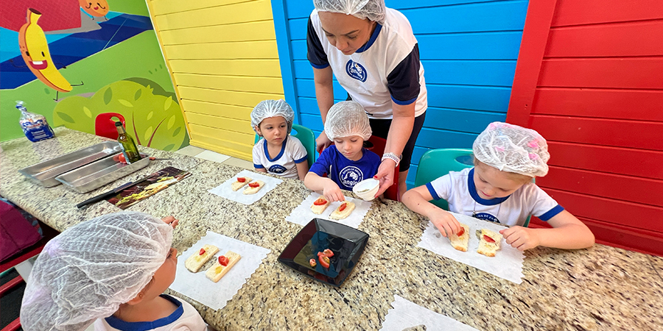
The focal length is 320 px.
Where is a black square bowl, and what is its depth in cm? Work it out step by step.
Position in the image: (323, 241)
Edge pixels: (278, 257), (365, 245)
Span in pixels = sqrt((365 - 278)^2 + (257 - 245)^2) = 88 px
Real span: about 24.5 cm
Distance = focal length * real span / span in pixels = 320 * 24.5 / 88 = 89.1 cm
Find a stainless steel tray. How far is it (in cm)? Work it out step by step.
Position in the image: (68, 162)
Edge pixels: (28, 177), (119, 144)
Span in pixels = sqrt((119 - 28)^2 + (177 - 144)^2) = 97 px
Real span: about 47.2 cm
Distance = focal length * real span / span in pixels = 320 * 47.2 / 97 = 155.7 cm
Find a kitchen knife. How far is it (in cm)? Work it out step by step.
Position in the image: (110, 193)
Edge pixels: (76, 207), (153, 174)
Span in pixels = sqrt((153 - 76)^2 + (207 - 174)^2) = 84 px
Real span: about 30.8 cm
Distance = focal length * real span / span in pixels = 320 * 30.8 / 84 = 117.3 cm
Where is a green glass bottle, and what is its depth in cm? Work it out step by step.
Position in the image: (127, 144)
Edge pixels: (116, 122), (135, 161)
Span in pixels = sqrt((135 - 116)^2 + (161 - 122)^2) = 43 px
Real span: about 19.3 cm
Distance = focal length * real span / span in pixels = 320 * 19.3 / 43 = 143.6 cm
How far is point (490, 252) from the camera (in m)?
0.829
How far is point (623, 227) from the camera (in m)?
1.645
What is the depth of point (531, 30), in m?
1.402
